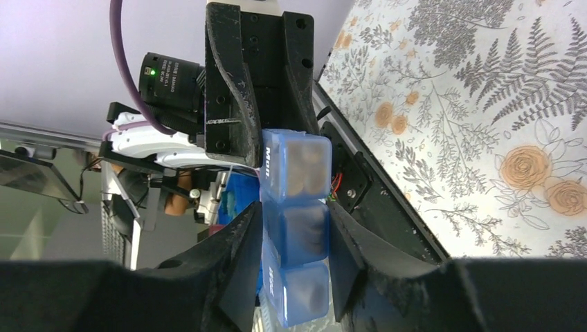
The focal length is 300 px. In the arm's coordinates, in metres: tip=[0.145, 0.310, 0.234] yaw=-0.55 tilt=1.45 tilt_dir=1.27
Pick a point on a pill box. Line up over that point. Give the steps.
Pill box: pixel (296, 169)
Spot straight below the gripper: (550, 241)
Gap right in the image ≈ 0.034 m (as if seen from straight overhead; perspective puts the point's pixel left of the landing spot)
Gap up in the image ≈ 0.004 m
Image right, in the arm's axes = (cos(yaw), sin(yaw)) = (cos(-0.55), sin(-0.55)) = (0.853, -0.523)
Image up, in the arm's axes = (-sin(yaw), cos(yaw)) = (0.523, 0.853)
Move = gap right · image right + gap up · image up = 0.034 · (0.853, -0.523) + 0.004 · (0.523, 0.853) = (0.031, -0.014) m
Target = tip + move = (0.145, 0.310) + (0.031, -0.014) = (0.176, 0.296) m
Length of the move = √(0.031² + (-0.014)²) = 0.034 m
Already lined up (within 0.02 m)? 0.034 ≥ 0.02, so no
